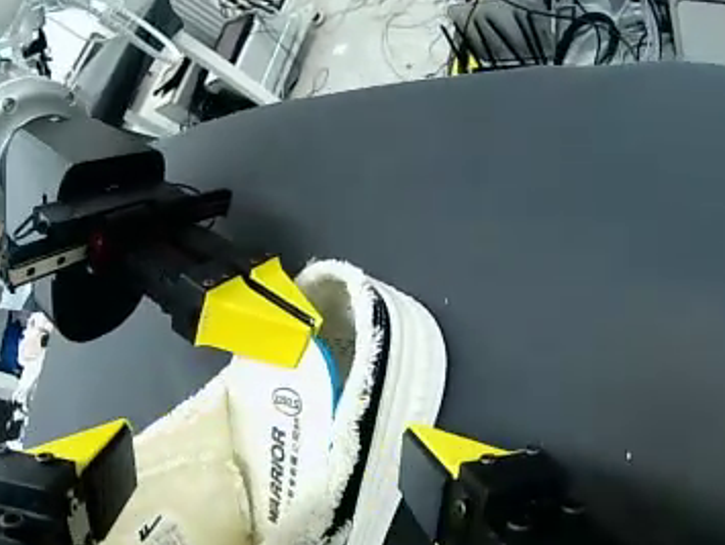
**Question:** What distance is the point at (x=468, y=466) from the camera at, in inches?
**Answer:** About 3.5 inches.

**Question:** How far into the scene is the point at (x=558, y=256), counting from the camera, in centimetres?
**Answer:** About 17.2 centimetres.

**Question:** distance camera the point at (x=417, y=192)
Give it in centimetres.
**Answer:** About 22.7 centimetres.

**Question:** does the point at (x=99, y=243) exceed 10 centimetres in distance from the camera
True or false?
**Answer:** True.

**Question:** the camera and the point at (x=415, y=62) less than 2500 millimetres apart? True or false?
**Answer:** True.

